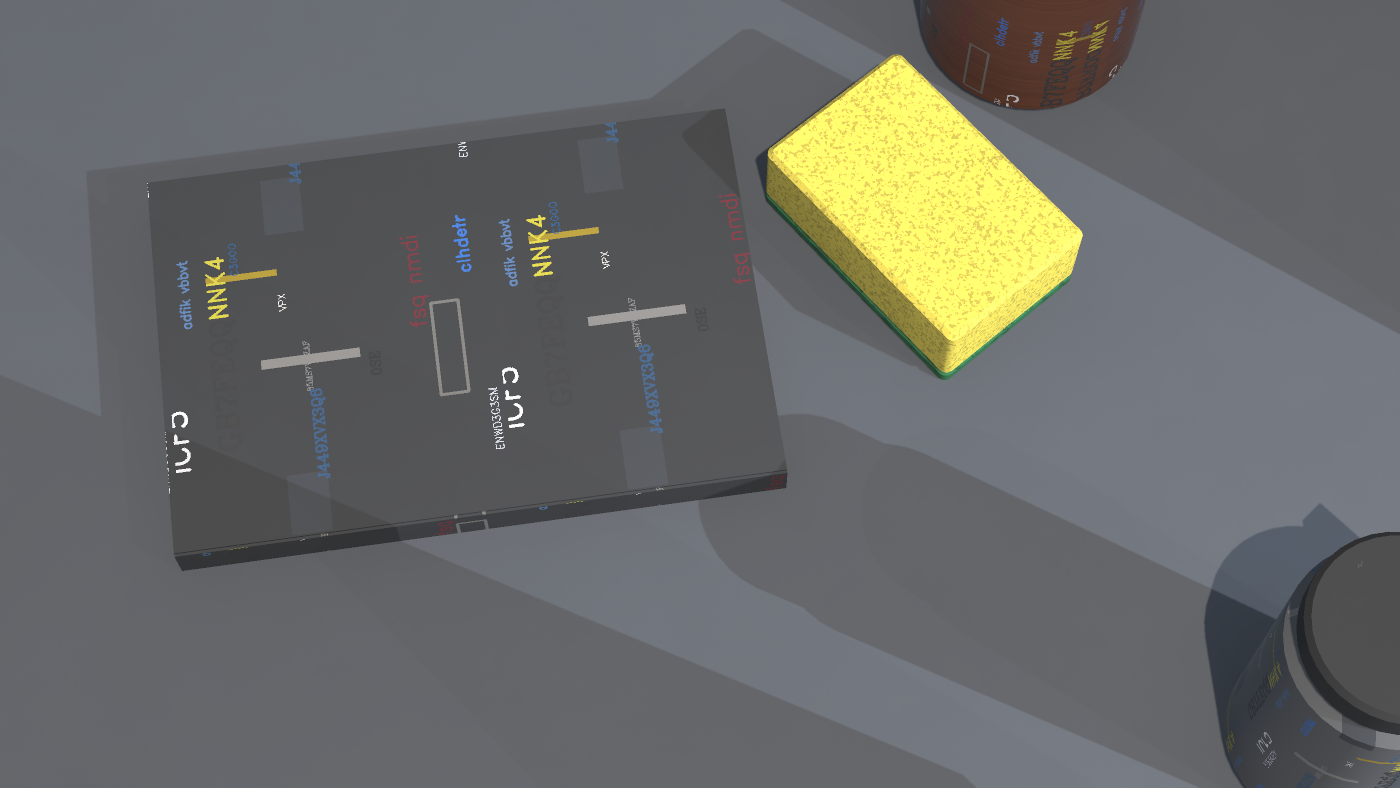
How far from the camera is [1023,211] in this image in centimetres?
97.0

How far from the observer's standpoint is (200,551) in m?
0.942

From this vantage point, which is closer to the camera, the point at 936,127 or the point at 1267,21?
the point at 936,127

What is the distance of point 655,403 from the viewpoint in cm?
96.4

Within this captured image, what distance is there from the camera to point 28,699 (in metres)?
0.937

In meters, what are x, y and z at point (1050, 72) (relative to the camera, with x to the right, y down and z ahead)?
(0.133, -0.122, 0.999)

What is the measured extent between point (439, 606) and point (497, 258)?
13.4cm

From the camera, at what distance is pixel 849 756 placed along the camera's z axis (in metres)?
0.928

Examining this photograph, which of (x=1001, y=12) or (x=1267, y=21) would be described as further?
(x=1267, y=21)

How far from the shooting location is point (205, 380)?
968mm

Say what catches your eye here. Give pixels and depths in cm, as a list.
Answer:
- sponge [921,215]: 96.9 cm

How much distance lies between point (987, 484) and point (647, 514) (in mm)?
126

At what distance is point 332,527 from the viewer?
0.945 metres

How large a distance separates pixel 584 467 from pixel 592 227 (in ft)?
0.320

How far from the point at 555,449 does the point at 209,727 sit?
158mm

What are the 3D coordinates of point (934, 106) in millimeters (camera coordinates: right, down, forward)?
(88, -108, 987)

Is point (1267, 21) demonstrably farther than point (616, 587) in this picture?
Yes

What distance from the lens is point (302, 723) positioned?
3.061 ft
